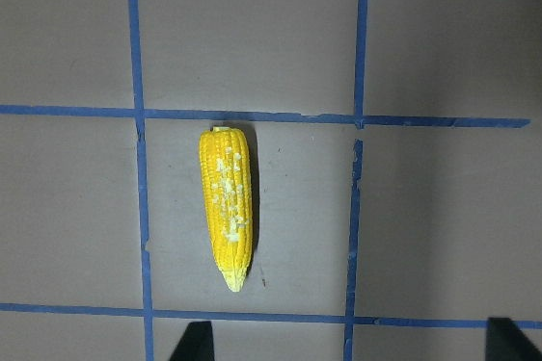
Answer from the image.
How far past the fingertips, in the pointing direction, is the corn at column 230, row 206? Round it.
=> 0.30 metres.
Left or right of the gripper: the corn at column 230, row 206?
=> Left.
